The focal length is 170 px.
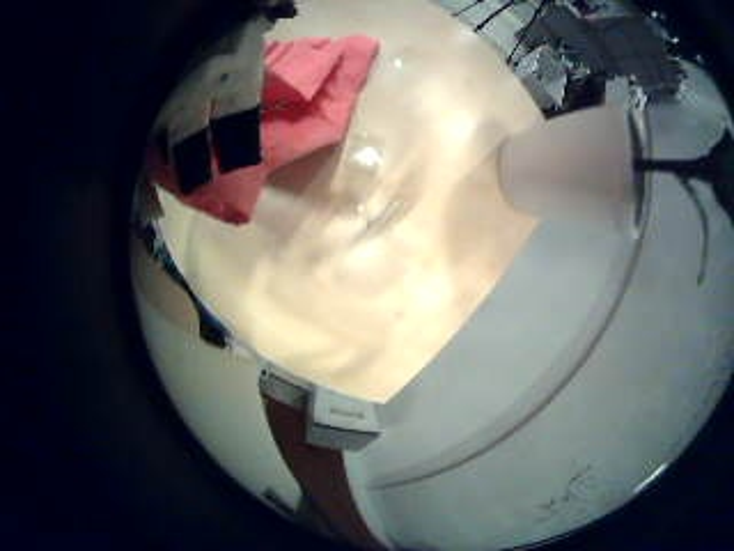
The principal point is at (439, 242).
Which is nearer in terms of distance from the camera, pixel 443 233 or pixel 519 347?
pixel 443 233

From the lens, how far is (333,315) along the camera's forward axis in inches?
9.21

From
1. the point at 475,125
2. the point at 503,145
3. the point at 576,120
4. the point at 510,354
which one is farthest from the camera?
the point at 510,354

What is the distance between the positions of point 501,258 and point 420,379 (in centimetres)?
92.0

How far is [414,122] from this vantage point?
215 mm

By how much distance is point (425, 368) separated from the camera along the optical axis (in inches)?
33.23

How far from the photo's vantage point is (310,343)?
22.6 centimetres

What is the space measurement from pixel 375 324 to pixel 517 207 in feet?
1.065

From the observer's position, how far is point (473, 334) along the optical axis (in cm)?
78.1

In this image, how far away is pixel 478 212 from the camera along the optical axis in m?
0.286

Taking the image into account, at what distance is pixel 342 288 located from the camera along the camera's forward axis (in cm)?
23.2

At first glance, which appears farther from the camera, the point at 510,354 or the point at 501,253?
the point at 510,354

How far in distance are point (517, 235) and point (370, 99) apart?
1.138 ft

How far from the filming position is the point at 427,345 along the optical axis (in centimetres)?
31.5

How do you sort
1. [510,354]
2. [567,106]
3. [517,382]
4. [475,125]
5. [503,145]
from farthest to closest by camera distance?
[567,106] > [510,354] > [517,382] > [503,145] > [475,125]

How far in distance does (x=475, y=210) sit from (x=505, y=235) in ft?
0.284

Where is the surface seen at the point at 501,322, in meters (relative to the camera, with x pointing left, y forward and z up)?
(-0.274, 0.714, -0.362)

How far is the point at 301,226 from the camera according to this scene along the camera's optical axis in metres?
0.192

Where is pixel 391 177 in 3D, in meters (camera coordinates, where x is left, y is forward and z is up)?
(0.068, 0.224, 0.089)

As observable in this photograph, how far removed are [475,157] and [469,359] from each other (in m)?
0.826

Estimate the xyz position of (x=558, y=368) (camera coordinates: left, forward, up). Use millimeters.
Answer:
(-415, 439, -442)

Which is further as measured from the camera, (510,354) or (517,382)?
(510,354)

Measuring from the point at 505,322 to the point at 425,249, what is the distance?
636 mm
